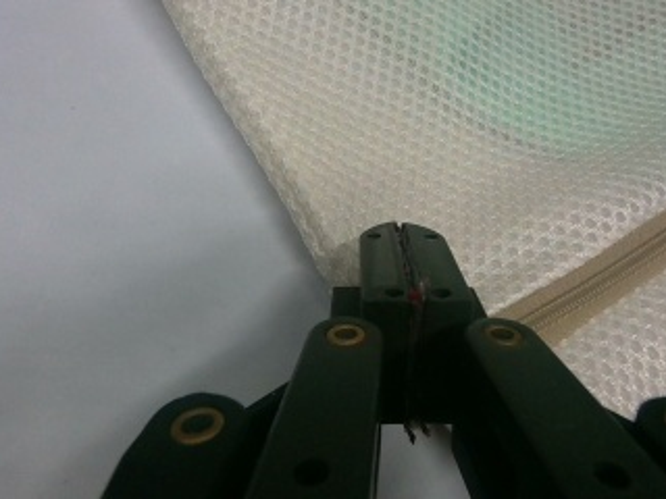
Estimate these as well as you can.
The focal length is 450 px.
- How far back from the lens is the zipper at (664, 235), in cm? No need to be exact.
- Around 11cm
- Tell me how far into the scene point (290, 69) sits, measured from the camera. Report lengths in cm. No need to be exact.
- Around 14cm
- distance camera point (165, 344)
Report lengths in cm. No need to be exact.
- Around 10cm
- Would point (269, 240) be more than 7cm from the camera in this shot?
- Yes
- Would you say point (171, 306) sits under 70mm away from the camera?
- No
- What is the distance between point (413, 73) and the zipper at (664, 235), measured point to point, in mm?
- Around 87mm
